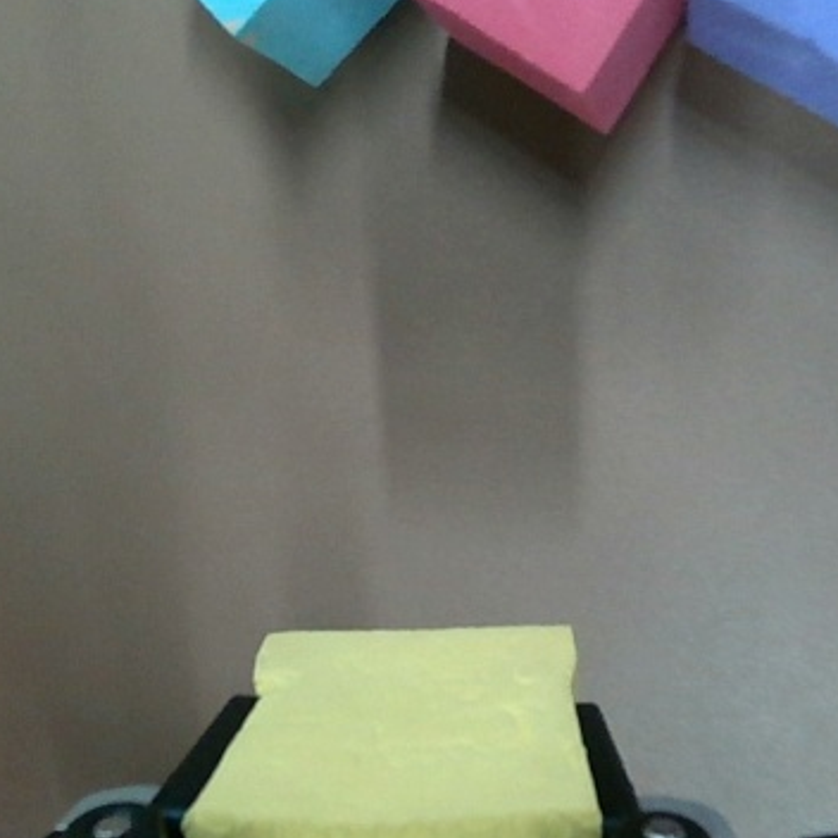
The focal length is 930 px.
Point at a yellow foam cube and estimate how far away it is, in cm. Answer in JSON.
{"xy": [394, 834], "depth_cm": 12.2}
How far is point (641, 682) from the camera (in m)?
0.298
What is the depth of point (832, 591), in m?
0.281
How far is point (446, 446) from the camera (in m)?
0.302
